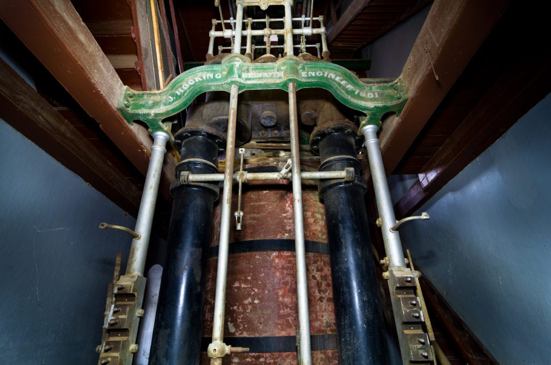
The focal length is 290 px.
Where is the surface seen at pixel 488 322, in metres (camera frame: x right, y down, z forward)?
(1.92, 1.26, 2.64)

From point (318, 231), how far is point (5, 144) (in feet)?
7.23

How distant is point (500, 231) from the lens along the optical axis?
239 centimetres

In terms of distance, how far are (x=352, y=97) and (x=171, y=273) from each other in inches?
66.6

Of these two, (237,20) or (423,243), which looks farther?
(423,243)

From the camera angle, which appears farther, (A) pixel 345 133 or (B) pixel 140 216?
(A) pixel 345 133

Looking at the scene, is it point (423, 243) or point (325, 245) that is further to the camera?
point (423, 243)

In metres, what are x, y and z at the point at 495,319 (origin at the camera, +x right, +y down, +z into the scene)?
(1.90, 1.18, 2.53)

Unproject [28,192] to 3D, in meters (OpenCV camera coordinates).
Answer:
(-1.81, 0.08, 2.15)

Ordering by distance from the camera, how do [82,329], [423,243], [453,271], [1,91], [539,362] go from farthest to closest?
[423,243] → [453,271] → [82,329] → [539,362] → [1,91]

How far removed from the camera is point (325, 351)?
178 cm

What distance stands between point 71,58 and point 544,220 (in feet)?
10.1

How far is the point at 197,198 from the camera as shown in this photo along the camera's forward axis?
6.63ft

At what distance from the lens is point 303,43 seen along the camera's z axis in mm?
2605

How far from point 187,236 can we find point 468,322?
9.80 feet

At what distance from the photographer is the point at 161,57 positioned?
2.50 metres

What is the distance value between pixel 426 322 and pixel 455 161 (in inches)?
70.6

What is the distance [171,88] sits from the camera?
6.91ft

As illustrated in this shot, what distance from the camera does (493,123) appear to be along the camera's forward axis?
7.20 ft

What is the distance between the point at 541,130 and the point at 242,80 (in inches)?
80.1

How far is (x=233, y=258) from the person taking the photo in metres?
2.01

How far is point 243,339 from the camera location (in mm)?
1754

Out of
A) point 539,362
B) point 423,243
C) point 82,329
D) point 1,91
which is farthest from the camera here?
point 423,243
